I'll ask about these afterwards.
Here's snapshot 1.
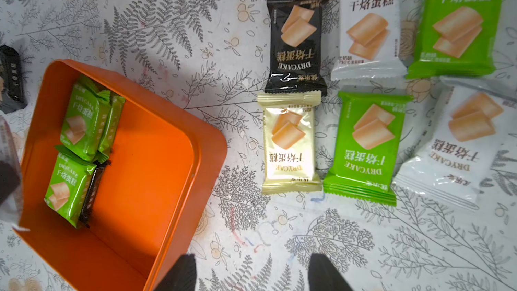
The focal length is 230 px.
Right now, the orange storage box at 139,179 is 21.4 cm from the gripper tips.
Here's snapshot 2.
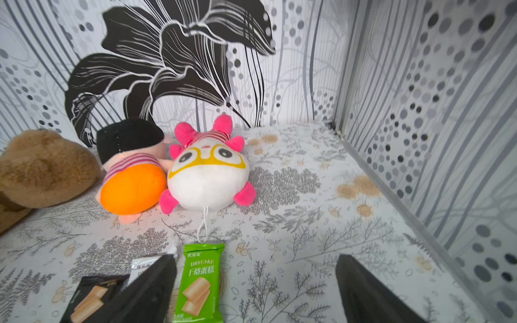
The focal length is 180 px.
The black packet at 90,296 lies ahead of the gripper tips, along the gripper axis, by 5.1 cm.
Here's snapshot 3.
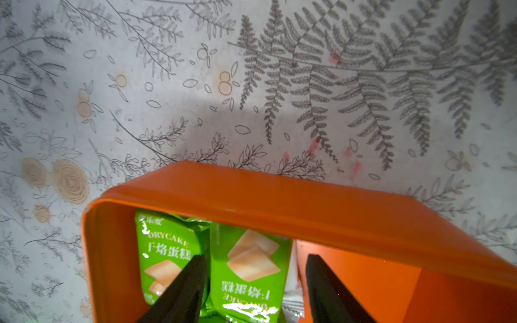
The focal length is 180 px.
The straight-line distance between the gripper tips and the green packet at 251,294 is 2.3 cm.
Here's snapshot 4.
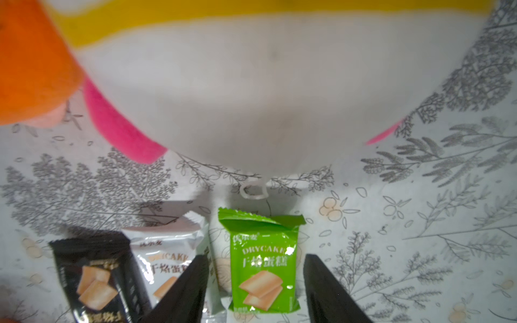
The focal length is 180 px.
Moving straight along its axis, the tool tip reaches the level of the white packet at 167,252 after 1.5 cm.
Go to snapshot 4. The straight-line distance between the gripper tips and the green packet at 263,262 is 2.3 cm.
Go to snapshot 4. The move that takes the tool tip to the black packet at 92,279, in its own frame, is 11.1 cm to the left, 3.3 cm down and 1.2 cm forward.
